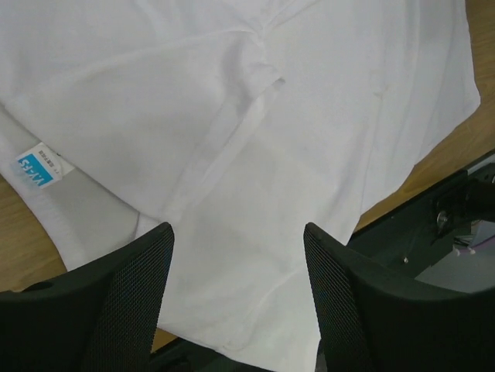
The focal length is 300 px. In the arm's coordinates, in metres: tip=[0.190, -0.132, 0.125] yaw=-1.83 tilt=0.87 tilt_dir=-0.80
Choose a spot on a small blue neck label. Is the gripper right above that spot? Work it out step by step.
Small blue neck label: pixel (35, 166)
Spot straight below the gripper: (168, 193)
Error right in the picture ≈ -0.089 m
Error up in the picture ≈ 0.026 m
Picture right, in the arm's axes = (cos(yaw), sin(yaw)) = (cos(-1.83), sin(-1.83)) = (-0.256, -0.967)
Picture up, in the arm's axes = (-sin(yaw), cos(yaw)) = (0.967, -0.256)
Move = error right × picture right + error up × picture up = -0.089 × (-0.256, -0.967) + 0.026 × (0.967, -0.256) = (0.048, 0.079) m
Target = tip + move = (0.190, -0.132) + (0.048, 0.079) = (0.238, -0.053) m
Distance to move = √(0.048² + 0.079²) = 0.092 m
Lined up (within 0.02 m)? 0.092 ≥ 0.02, so no
